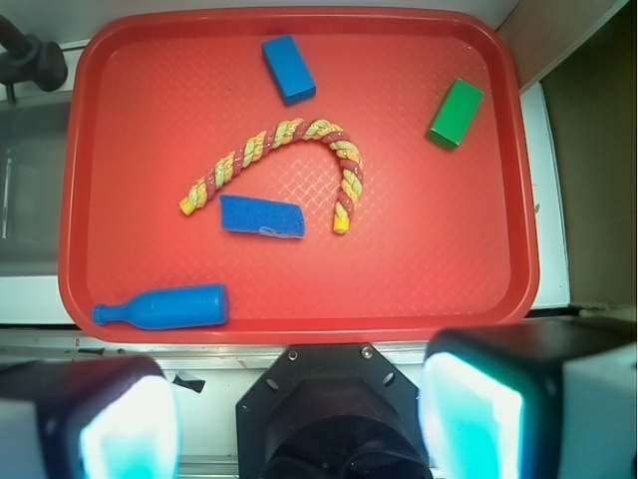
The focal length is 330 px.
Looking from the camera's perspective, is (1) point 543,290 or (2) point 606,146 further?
(1) point 543,290

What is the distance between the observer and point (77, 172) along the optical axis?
281mm

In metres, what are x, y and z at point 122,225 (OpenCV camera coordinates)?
(-0.160, -0.017, 0.286)

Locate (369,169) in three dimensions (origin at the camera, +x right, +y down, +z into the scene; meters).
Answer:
(0.058, -0.066, 0.289)

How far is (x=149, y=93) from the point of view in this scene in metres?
0.295

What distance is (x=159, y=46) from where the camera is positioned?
0.978 feet

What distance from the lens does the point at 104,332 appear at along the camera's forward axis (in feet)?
0.871

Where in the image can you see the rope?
(281,134)

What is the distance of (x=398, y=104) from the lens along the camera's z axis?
295 mm

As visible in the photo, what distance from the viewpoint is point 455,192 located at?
0.289 meters

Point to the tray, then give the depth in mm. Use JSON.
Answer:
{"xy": [478, 289], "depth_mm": 282}

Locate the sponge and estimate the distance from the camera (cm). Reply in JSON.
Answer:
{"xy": [261, 216], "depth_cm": 26.5}

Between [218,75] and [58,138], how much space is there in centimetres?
16.5

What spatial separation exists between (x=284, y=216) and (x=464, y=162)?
170mm

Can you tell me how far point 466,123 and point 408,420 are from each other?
251mm

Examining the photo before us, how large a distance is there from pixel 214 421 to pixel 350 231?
20.1 cm

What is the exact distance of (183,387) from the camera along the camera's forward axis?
0.277m

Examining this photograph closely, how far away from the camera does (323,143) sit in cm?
29.0
